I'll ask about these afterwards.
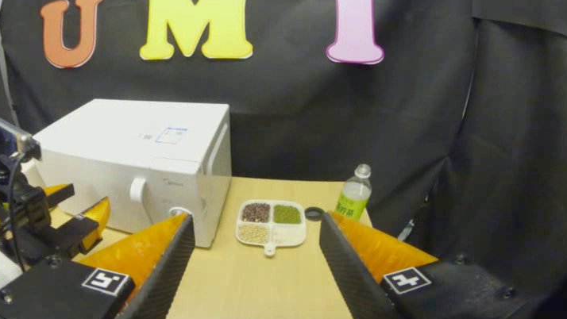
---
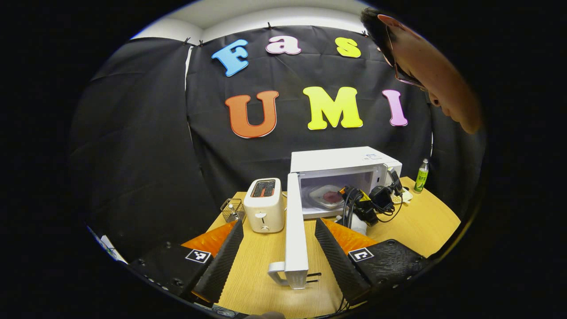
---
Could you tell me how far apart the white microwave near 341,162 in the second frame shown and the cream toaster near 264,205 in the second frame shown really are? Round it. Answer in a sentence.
I'd say 11in.
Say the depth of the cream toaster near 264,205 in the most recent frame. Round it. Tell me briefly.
Roughly 16in.
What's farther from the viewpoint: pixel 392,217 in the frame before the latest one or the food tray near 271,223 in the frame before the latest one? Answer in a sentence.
Pixel 392,217 in the frame before the latest one, it's more distant.
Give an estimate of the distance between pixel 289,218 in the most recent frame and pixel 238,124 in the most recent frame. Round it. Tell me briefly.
About 26in.
